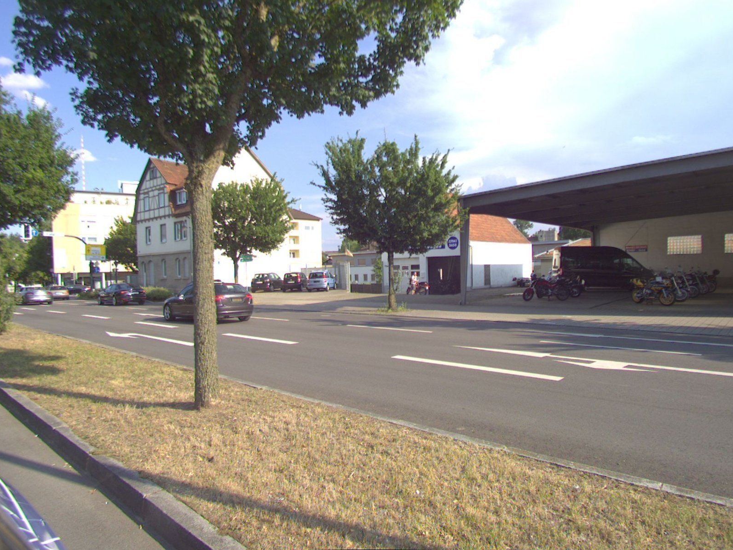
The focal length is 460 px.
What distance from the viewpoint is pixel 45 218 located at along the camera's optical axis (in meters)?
12.5

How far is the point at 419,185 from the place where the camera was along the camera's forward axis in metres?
17.4

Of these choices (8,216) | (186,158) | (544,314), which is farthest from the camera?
(544,314)

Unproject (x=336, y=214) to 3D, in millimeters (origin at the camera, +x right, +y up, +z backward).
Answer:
(-1350, 2636, -20451)

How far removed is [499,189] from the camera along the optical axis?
19102 millimetres

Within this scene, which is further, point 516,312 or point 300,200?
point 300,200

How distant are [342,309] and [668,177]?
583 inches

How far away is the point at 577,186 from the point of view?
17.3 m

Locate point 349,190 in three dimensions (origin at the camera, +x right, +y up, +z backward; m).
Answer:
(-0.74, 3.56, -19.82)

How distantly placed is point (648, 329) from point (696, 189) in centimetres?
1359

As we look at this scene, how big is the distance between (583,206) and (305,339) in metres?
19.5

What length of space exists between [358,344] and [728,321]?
1062cm

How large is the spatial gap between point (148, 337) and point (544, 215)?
2171 cm

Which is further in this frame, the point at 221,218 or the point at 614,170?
the point at 221,218

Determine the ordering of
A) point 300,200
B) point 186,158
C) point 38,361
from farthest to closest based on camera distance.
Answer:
point 300,200 > point 38,361 > point 186,158

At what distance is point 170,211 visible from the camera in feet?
126

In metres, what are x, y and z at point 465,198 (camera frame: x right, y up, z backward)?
(4.46, 3.35, -20.46)

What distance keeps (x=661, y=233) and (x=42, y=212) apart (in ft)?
117

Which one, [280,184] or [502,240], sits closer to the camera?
[280,184]

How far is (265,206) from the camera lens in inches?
982

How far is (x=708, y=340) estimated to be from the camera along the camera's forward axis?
9819 mm

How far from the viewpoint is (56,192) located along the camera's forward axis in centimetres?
1160

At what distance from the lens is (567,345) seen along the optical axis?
9.53 meters
